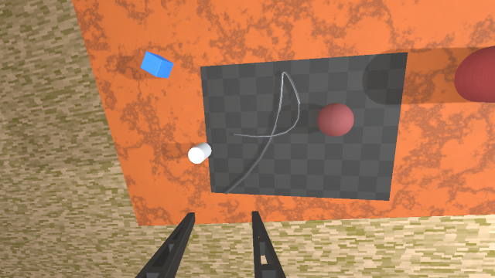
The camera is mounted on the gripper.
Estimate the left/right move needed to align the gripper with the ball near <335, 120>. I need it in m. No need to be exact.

0.15 metres to the right, more or less.

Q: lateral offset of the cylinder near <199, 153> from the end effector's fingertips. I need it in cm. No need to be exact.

Just about 7 centimetres to the left.

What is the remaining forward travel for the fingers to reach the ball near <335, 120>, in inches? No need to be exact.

About 8 inches along the axis.

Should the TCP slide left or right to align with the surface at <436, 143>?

Right, judging by the image.

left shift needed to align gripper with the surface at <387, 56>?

no

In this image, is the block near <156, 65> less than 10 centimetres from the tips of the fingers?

no

